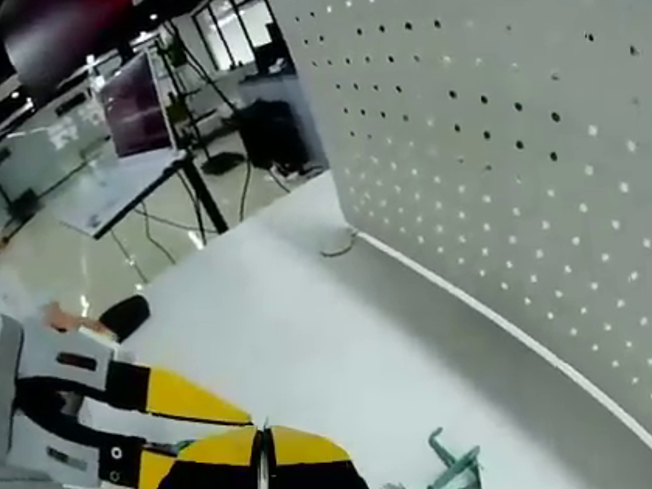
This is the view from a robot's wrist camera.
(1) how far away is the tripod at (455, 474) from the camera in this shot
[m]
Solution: 0.188m
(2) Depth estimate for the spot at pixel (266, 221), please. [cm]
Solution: 53.7cm
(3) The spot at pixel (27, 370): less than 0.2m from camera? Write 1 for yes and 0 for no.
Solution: 1
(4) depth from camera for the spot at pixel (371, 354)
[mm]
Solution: 298mm
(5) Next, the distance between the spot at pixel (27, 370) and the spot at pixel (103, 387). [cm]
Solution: 5.1cm
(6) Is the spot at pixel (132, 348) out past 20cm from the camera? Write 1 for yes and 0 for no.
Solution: 1
